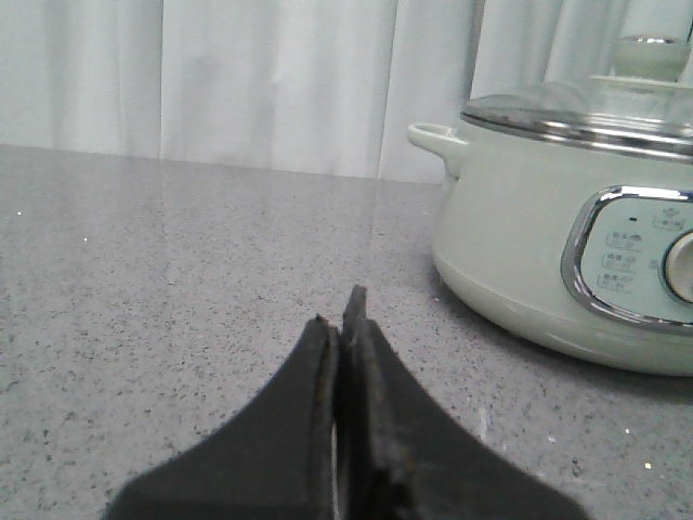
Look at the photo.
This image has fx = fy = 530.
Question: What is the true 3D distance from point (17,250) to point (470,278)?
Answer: 0.349 m

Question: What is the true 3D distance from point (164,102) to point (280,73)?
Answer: 0.168 m

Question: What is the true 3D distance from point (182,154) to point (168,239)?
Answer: 0.338 m

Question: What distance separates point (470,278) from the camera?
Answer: 0.348 m

